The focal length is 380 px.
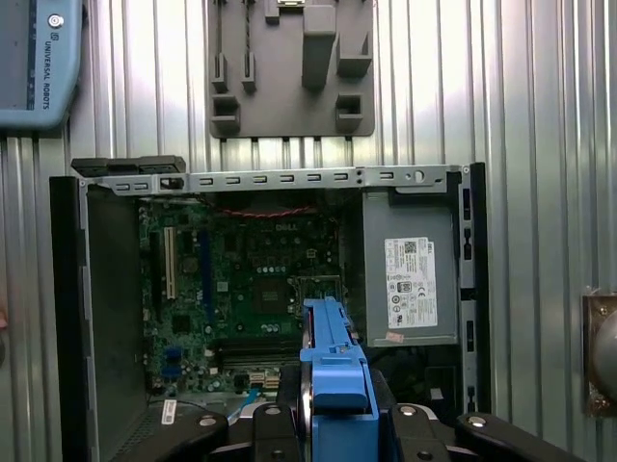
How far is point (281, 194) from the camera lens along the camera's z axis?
32.7 centimetres

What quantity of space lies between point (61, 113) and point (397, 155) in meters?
0.414

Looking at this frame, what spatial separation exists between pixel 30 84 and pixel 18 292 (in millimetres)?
258

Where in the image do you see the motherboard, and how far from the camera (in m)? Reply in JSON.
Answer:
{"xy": [252, 279], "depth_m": 0.468}

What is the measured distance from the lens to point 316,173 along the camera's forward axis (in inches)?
12.31

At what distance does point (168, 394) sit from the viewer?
18.50 inches

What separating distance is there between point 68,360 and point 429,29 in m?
0.542

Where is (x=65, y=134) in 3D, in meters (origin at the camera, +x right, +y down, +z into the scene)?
(-0.310, -0.130, 0.480)

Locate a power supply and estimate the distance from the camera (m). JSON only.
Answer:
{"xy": [410, 279], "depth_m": 0.329}

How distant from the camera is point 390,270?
329 mm

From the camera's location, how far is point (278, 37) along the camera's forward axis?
47.6cm

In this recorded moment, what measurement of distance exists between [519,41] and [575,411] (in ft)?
1.610

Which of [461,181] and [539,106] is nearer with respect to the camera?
[461,181]

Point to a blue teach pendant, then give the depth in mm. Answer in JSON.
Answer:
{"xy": [39, 58], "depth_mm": 445}

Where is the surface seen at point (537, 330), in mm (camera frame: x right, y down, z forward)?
(300, 124, 494)

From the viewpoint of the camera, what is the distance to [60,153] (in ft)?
1.578

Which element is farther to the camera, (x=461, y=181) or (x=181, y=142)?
(x=181, y=142)

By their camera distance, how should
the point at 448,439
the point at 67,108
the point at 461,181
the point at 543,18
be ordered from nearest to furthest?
the point at 448,439 < the point at 461,181 < the point at 67,108 < the point at 543,18

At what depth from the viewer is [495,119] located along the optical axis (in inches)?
19.29

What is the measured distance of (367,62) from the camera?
446 mm

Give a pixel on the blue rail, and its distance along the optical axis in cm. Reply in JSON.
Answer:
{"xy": [333, 370], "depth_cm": 12.7}
